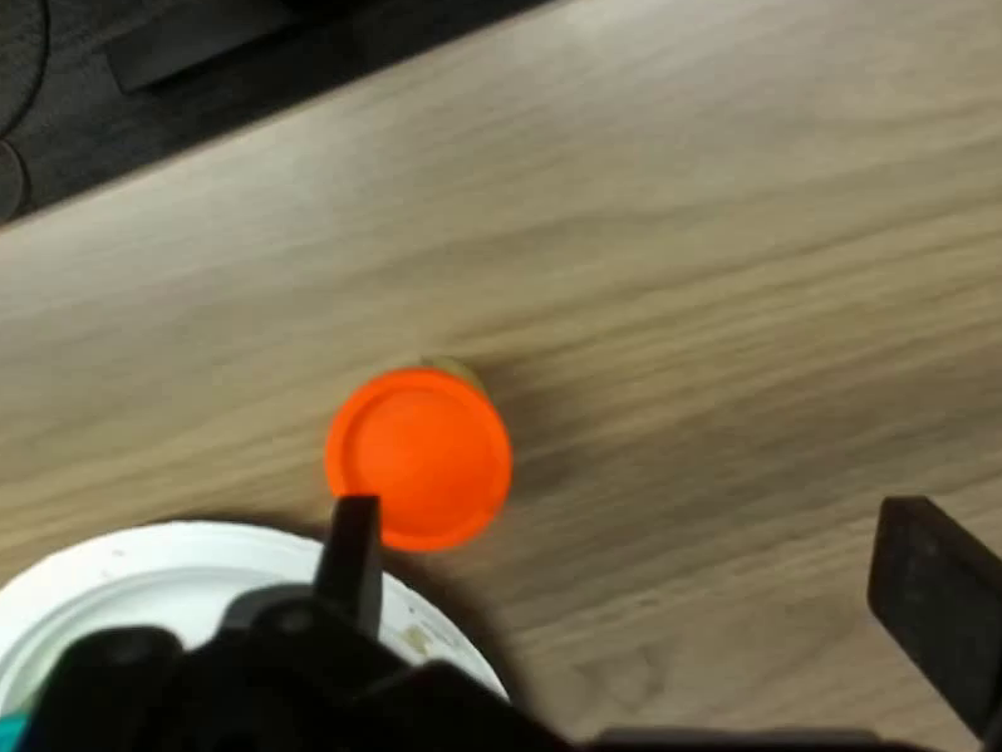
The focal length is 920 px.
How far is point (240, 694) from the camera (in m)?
0.11
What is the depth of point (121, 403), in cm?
31.1
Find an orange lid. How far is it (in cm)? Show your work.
Pixel: (417, 447)
Edges: (356, 393), (489, 520)
Span in pixels = √((489 - 356)² + (520 - 393)²) = 184 px
Real span ≈ 5.1 cm
Distance from the camera = focal length × real span / span in pixels = 920 × 5.1 / 184 = 25.5 cm
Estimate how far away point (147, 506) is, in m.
0.32
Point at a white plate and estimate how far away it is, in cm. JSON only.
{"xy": [160, 575], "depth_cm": 30.8}
